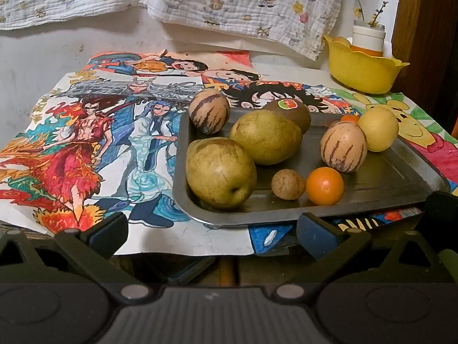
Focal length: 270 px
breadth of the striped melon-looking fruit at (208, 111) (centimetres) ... 4.9
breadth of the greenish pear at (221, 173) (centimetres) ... 5.2
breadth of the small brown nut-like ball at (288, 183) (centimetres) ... 2.6
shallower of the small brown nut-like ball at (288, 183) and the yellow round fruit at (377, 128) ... small brown nut-like ball
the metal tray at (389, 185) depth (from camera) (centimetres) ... 24.3
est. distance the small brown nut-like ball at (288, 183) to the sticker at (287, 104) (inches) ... 4.4
